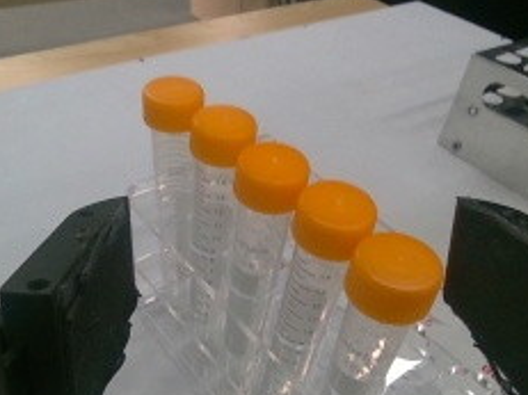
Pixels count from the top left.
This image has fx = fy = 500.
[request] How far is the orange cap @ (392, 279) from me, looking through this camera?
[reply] around 110 millimeters
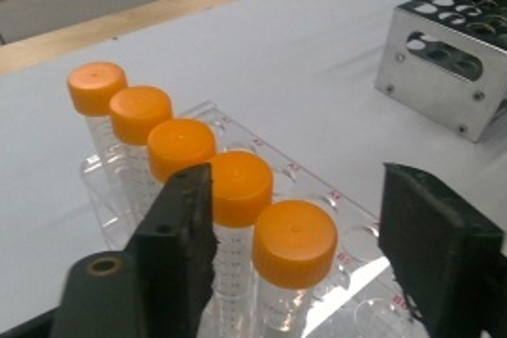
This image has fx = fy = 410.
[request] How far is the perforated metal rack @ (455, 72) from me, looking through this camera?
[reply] around 306 millimeters
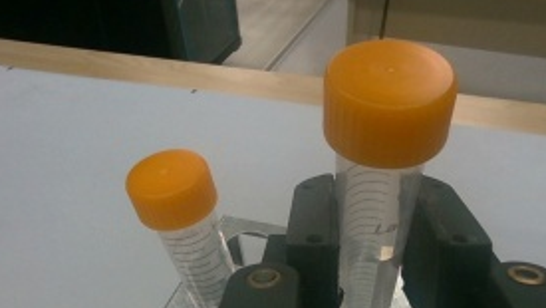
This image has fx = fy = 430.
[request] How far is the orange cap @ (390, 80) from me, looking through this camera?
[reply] around 62 millimeters
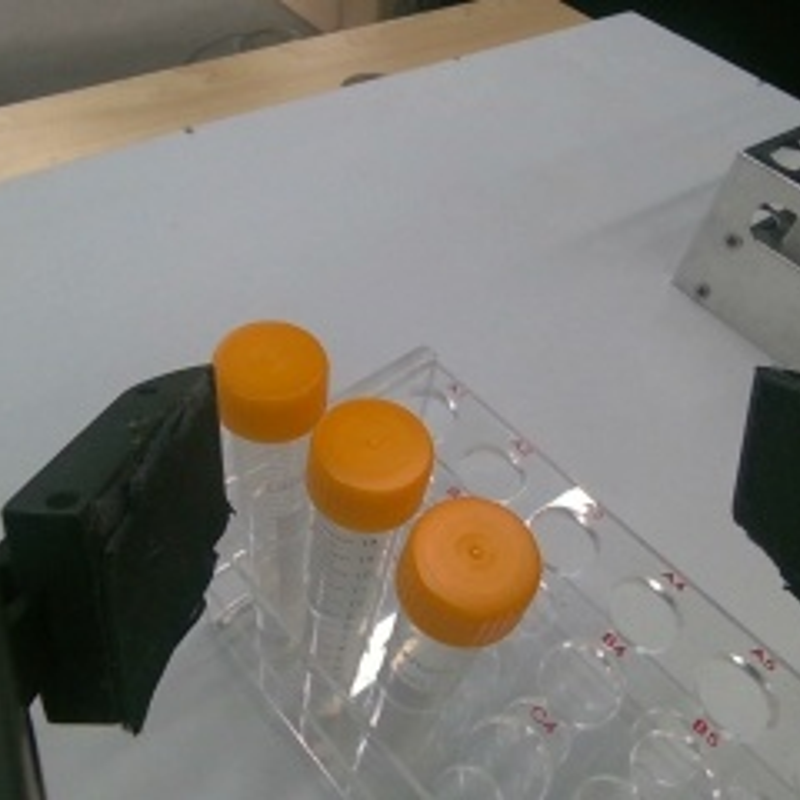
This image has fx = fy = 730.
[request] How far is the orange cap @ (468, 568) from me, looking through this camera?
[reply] around 107 millimeters
